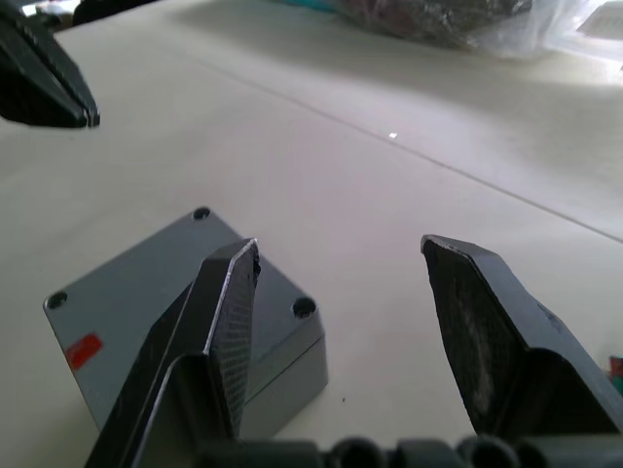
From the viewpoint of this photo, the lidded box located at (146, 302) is 0.13 m away.
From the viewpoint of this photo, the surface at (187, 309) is 0.07 m away.
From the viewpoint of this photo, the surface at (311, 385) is 0.15 m away.
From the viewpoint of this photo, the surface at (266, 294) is 0.13 m away.
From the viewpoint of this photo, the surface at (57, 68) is 0.12 m away.
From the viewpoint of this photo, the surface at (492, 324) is 0.07 m away.
